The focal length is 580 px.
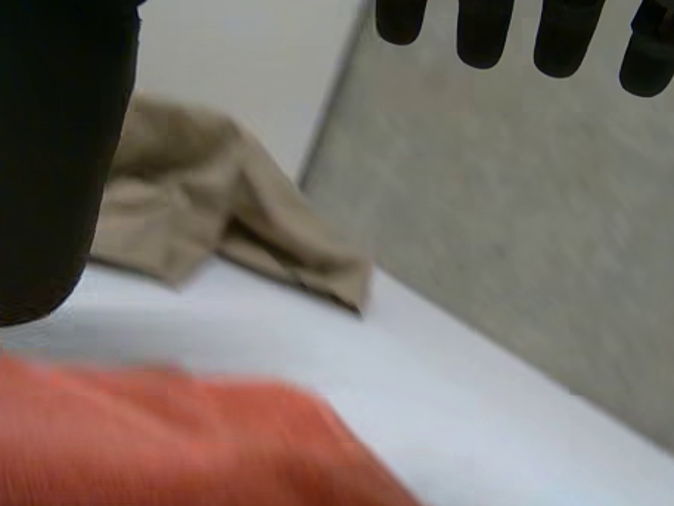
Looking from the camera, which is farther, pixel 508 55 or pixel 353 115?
pixel 353 115

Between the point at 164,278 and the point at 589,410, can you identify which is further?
the point at 589,410

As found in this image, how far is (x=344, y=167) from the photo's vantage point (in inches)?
34.20

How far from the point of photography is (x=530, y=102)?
26.40 inches

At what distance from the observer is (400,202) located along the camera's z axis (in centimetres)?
79.2

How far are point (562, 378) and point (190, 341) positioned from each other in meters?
0.42

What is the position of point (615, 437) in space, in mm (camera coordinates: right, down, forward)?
(263, 174, 525)

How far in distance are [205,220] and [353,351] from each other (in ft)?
0.60

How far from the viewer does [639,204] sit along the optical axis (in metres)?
0.58

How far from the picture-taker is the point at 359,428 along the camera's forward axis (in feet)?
1.20

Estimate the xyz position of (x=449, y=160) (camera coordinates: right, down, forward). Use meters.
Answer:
(0.144, -0.119, 0.743)

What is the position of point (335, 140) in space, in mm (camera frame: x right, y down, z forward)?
(-1, -169, 887)

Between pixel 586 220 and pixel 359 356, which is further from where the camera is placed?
pixel 586 220

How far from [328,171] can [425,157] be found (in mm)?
180

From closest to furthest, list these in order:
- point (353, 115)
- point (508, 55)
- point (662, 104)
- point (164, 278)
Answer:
point (164, 278) → point (662, 104) → point (508, 55) → point (353, 115)

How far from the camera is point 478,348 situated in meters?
0.63

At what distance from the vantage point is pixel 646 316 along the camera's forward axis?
56.4 centimetres

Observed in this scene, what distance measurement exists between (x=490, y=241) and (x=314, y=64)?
1.198 feet

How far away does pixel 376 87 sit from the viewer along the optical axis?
32.99 inches

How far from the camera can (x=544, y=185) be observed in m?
0.65

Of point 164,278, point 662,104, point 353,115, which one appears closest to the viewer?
point 164,278

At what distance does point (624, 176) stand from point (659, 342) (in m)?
0.17

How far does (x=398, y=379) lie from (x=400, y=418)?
0.203 ft
